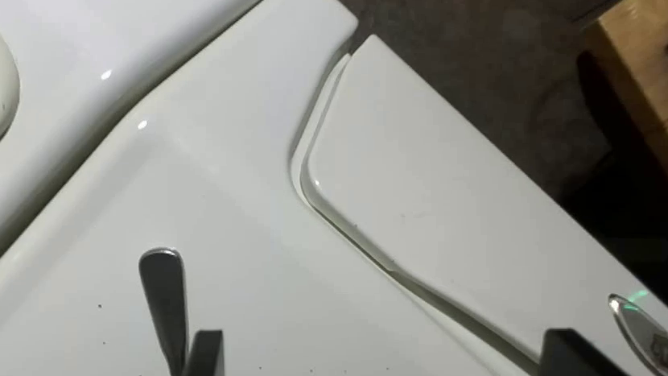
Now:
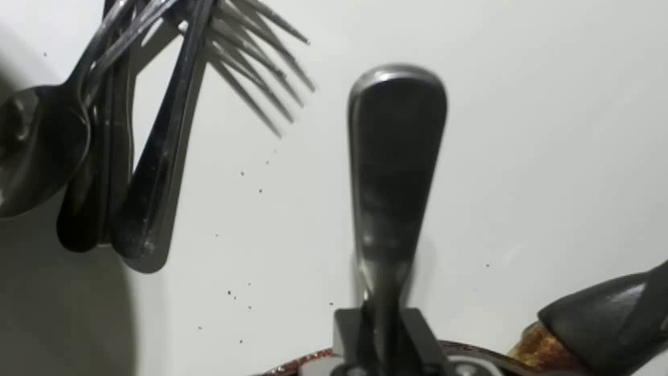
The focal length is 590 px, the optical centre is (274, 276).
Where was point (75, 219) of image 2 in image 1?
out of view
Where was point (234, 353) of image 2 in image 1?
out of view
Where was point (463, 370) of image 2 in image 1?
on the gripper
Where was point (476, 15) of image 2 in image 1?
out of view
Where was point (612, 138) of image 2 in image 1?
out of view
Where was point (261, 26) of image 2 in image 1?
out of view
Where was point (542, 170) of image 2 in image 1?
out of view
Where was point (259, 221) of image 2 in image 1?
out of view
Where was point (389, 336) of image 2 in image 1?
on the gripper
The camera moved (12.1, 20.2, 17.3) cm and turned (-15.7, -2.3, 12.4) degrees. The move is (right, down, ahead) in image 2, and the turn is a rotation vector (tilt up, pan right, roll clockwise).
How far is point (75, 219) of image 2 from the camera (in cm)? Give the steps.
Same point in image 1: out of view, so can't triangulate
Depth by eye ≈ 21.9 cm
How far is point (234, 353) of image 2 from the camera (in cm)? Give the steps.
Same point in image 1: out of view, so can't triangulate
Depth by eye ≈ 24.1 cm
